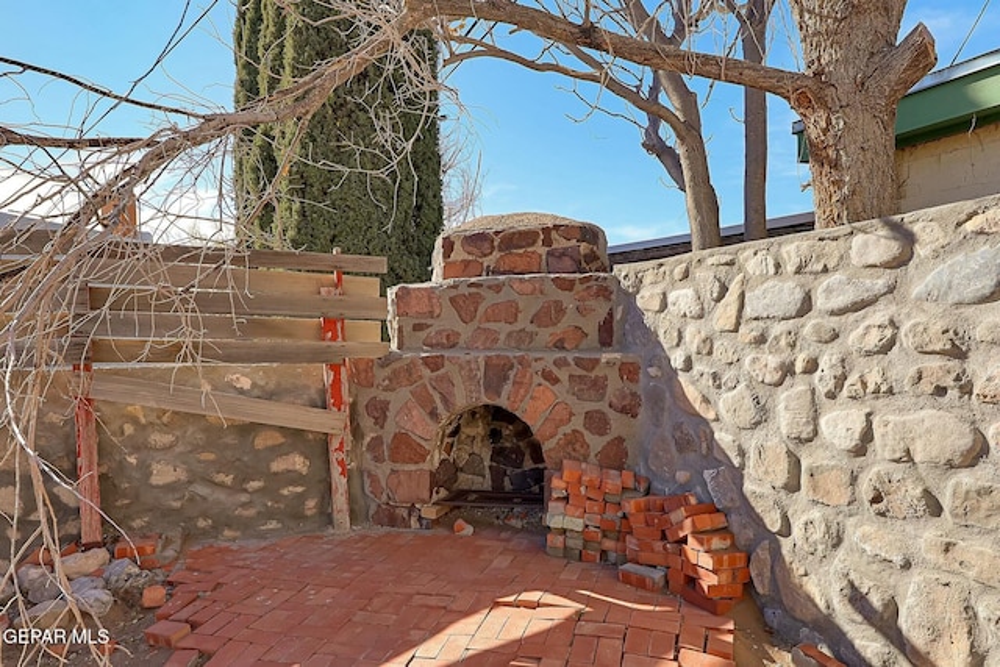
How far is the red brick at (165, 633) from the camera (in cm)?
272.9
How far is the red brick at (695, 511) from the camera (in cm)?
295.7
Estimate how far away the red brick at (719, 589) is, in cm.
272.2
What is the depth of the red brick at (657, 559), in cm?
308.6
